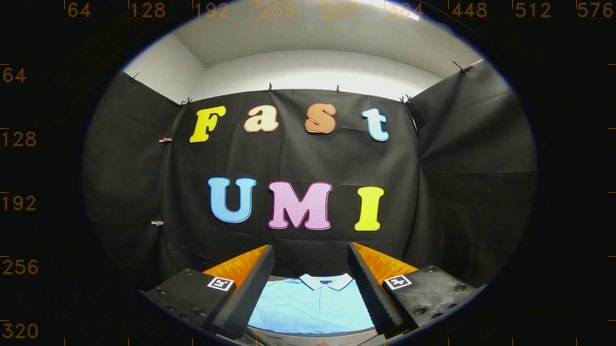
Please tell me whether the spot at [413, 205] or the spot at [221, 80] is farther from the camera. The spot at [221, 80].
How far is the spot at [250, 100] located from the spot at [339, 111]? 0.616 m.
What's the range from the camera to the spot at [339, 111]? 0.899 m.
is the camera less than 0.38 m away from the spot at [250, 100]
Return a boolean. False
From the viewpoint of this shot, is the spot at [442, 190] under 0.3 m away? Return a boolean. False
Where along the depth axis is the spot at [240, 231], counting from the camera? 0.789 m.
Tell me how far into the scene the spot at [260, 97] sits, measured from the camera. 0.904 m.
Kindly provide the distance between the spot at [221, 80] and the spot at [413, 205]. 1.921 m.
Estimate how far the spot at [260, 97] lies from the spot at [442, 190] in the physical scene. 1.343 m.
